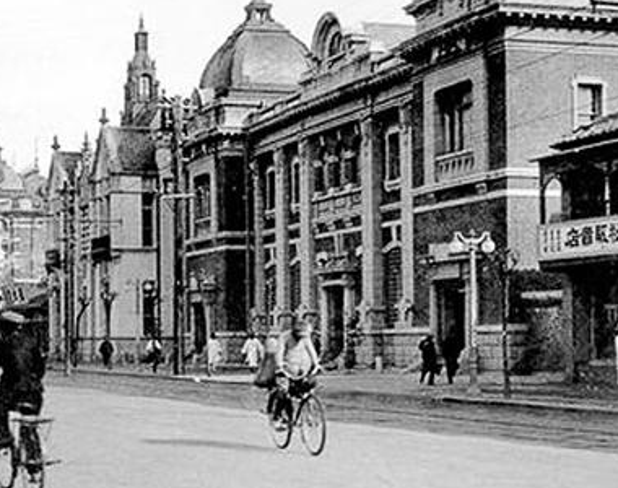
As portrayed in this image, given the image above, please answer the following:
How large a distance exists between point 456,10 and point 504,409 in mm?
16262

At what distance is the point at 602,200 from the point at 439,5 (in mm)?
10465

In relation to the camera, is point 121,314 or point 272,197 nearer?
point 272,197

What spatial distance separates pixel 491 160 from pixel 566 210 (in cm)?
503

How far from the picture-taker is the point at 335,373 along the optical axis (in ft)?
158

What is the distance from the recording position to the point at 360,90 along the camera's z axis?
50.0m

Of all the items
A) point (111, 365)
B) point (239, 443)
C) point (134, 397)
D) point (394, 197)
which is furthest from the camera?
point (111, 365)

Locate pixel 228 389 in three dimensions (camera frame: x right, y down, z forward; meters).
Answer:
(-2.20, 3.97, 41.08)

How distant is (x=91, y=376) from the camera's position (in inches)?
2206

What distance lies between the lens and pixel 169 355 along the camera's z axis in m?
70.9

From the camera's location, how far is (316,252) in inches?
2168

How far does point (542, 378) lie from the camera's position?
3852 cm

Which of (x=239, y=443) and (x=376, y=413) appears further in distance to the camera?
(x=376, y=413)

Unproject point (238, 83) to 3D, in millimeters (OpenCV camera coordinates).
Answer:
(-3040, -6887, 64213)

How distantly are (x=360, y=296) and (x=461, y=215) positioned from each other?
942 centimetres

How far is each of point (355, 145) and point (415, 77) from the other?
7.46 metres

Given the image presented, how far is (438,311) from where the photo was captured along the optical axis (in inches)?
1725

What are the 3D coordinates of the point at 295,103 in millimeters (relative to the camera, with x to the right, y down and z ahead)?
(-518, -5288, 56218)

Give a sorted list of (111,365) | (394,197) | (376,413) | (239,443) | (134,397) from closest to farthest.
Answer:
(239,443) < (376,413) < (134,397) < (394,197) < (111,365)

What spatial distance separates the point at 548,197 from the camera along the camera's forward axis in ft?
131

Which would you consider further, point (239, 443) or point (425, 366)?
point (425, 366)

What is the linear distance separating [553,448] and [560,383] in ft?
58.9

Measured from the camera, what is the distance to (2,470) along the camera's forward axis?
14048 millimetres
